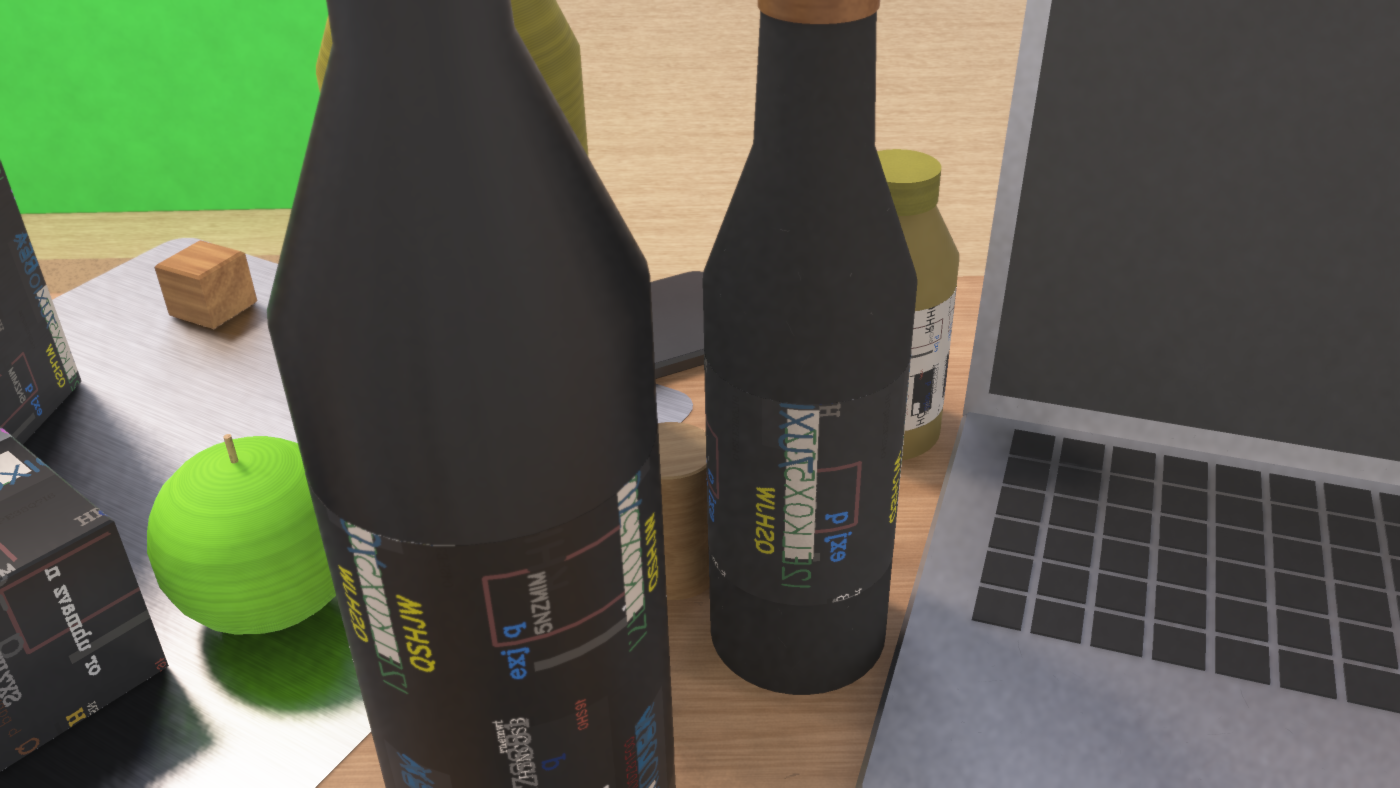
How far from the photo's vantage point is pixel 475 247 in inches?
8.45

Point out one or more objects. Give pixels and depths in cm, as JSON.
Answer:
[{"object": "cube", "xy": [206, 284], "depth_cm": 58.3}]

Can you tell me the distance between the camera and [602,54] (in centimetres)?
334.9

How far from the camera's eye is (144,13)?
2.37 meters

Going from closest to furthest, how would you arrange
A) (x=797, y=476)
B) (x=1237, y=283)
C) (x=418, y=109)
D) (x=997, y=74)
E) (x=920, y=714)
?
(x=418, y=109) → (x=797, y=476) → (x=920, y=714) → (x=1237, y=283) → (x=997, y=74)

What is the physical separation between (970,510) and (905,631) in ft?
0.23

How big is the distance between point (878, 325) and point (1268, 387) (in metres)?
0.22

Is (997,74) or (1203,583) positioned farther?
(997,74)

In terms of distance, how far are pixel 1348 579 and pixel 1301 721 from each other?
0.236 ft

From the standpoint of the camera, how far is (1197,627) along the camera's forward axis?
40.5cm

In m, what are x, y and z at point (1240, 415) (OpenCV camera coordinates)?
(0.207, 0.008, 0.475)

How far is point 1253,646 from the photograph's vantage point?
1.302 feet

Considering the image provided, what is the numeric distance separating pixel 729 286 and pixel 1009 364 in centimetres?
20.4

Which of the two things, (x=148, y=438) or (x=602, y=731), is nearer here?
(x=602, y=731)

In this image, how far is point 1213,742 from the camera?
1.204 ft

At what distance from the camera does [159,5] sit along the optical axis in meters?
2.36

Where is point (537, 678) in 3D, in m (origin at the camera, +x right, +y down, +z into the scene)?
(-0.034, 0.060, 0.262)

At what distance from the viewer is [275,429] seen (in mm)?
527
